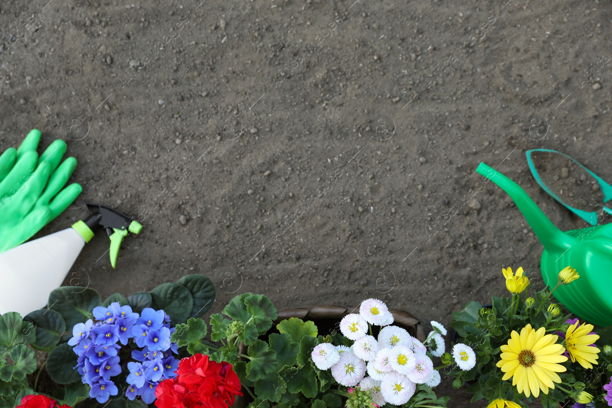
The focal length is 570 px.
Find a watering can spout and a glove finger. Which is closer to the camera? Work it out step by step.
Watering can spout: pixel (530, 212), depth: about 72.9 cm
Glove finger: pixel (32, 189), depth: about 85.6 cm
Comparison: 72.9 < 85.6
Answer: watering can spout
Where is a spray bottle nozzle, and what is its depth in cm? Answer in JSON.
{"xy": [110, 226], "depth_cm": 87.6}
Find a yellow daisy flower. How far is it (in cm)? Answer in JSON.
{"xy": [532, 360], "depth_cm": 58.1}
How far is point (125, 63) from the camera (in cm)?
90.5
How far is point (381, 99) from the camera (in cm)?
89.9
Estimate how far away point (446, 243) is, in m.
0.881
